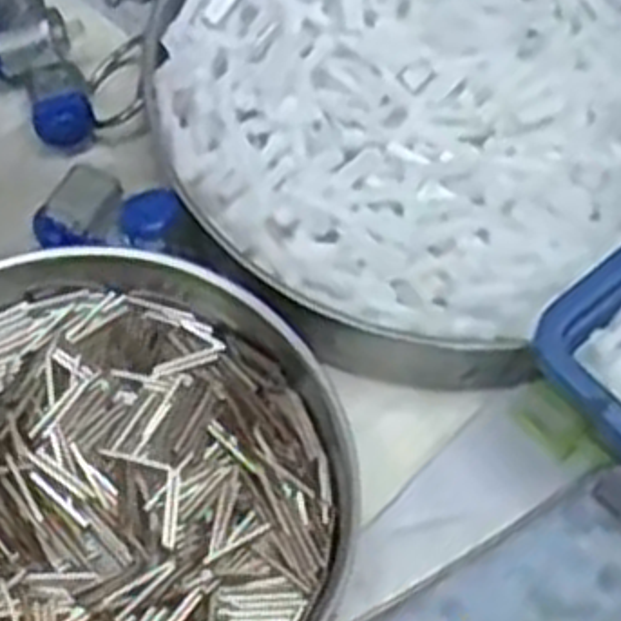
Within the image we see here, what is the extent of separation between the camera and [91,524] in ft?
1.131

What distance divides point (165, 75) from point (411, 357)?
0.111m

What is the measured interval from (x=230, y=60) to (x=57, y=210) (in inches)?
2.87

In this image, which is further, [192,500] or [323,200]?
[323,200]

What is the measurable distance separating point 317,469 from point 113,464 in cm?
5.5

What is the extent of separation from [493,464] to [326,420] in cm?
5.1

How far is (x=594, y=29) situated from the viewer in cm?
41.3

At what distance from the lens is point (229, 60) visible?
0.402 metres

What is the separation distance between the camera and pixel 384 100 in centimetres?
40.7

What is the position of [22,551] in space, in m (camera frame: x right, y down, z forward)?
(-0.074, 0.062, 0.335)

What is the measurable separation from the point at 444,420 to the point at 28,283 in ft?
0.409

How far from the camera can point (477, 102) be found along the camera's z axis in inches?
15.73

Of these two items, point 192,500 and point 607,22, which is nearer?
point 192,500

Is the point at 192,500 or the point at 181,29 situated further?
the point at 181,29

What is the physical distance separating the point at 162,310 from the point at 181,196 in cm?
3.4

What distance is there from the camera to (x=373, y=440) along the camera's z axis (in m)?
0.368

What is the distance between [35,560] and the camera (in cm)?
33.5

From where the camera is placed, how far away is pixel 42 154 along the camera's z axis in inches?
15.86

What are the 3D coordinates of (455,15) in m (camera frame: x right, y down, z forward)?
(0.046, -0.093, 0.413)

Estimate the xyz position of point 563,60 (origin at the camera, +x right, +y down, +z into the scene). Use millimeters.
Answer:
(77, -76, 401)

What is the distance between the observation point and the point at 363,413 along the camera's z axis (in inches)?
14.57
